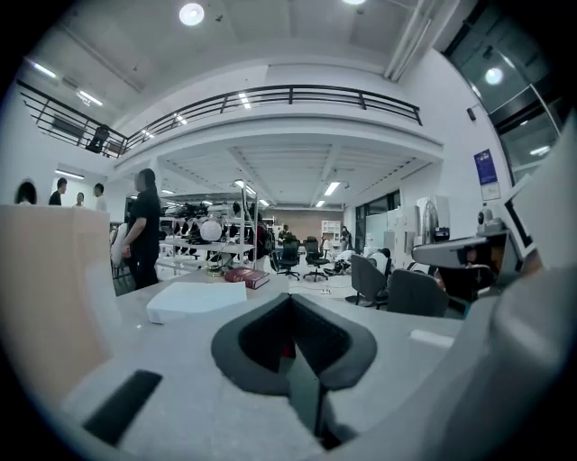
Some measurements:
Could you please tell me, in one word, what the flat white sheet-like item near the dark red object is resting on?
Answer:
Table
Tell me the distance from the viewpoint to pixel (296, 157). Answer in metres. Round it. Reply in plain English.
Answer:
2.7 m or so.
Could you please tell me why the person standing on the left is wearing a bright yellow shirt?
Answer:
The person standing on the left is actually wearing a black shirt, not a bright yellow one.
Say the depth of the red book seen at (247, 277). Answer in metres. Round it. Reply in plain English.
Answer:
Around 0.7 m.
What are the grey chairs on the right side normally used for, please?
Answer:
Sitting on
How far into the scene is pixel (339, 120), counting from the camera (metres)? Round it. Reply in plain English.
Answer:
Approximately 1.6 m.
